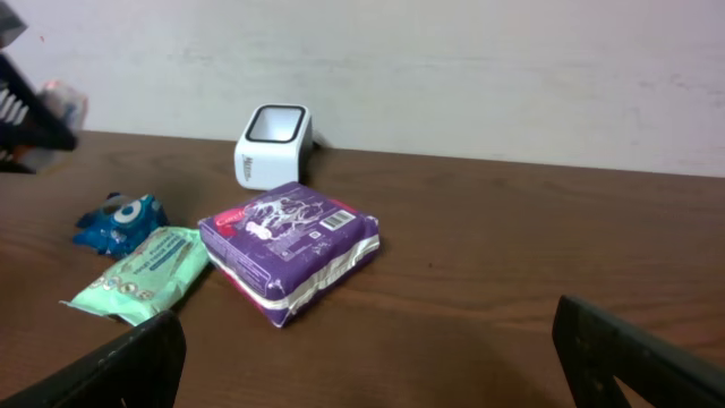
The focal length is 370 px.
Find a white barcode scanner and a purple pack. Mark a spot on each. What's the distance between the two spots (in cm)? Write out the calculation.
White barcode scanner: at (273, 151), depth ≈ 46.8 cm
Purple pack: at (290, 241), depth ≈ 30.9 cm
Gap across the image ≈ 11.1 cm
Depth gap = 46.8 − 30.9 = 15.9 cm
Distance = √(gap across the image² + depth gap²) = √(11.1² + 15.9²) = 19.4 cm
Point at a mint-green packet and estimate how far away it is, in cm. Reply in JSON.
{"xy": [144, 283], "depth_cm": 30.7}
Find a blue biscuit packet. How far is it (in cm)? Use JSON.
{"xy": [117, 226], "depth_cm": 34.2}
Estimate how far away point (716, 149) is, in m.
0.52
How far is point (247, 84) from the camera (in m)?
0.59
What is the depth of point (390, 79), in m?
0.55
